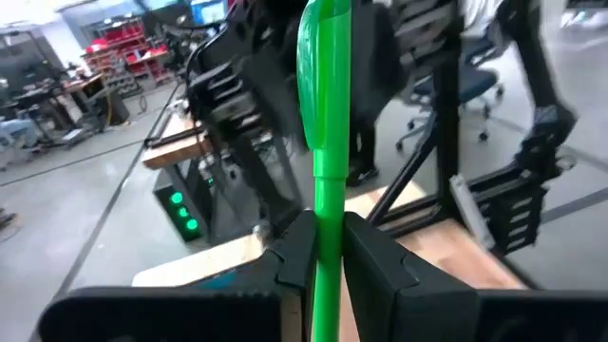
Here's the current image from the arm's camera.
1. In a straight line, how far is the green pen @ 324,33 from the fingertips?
About 2.5 inches from the green pen @ 324,33.
